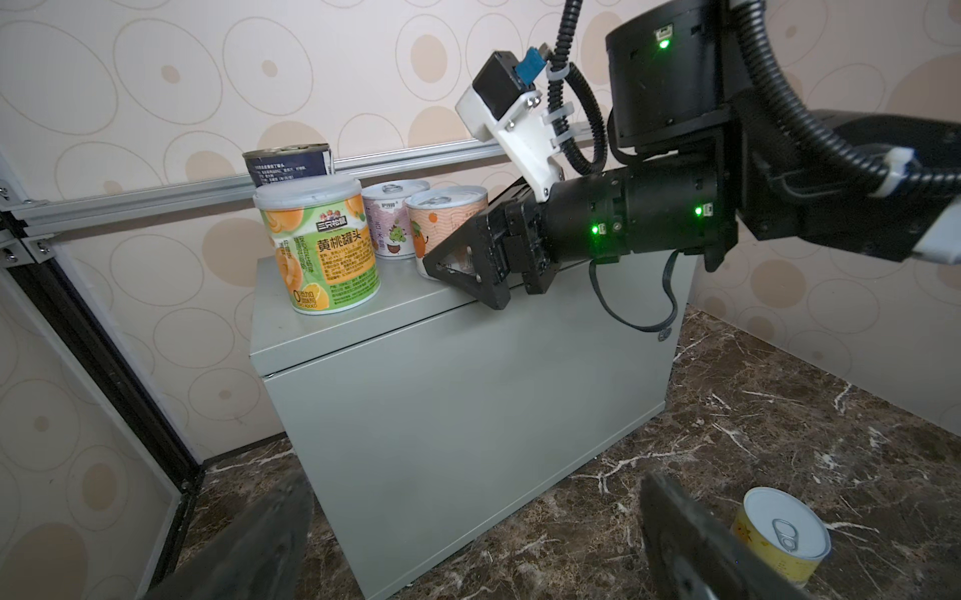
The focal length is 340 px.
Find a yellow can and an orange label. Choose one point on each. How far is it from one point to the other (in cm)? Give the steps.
Yellow can: pixel (779, 528), depth ~ 37.5 cm
Orange label: pixel (345, 253), depth ~ 25.4 cm
Difference in the image plane ~ 51.6 cm
Depth difference = 37.5 - 25.4 = 12.1 cm
Distance = sqrt(difference in the image plane**2 + depth difference**2) = sqrt(51.6**2 + 12.1**2) = 53.0 cm
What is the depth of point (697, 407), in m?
0.600
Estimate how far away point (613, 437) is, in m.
0.543
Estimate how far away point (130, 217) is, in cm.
43.1
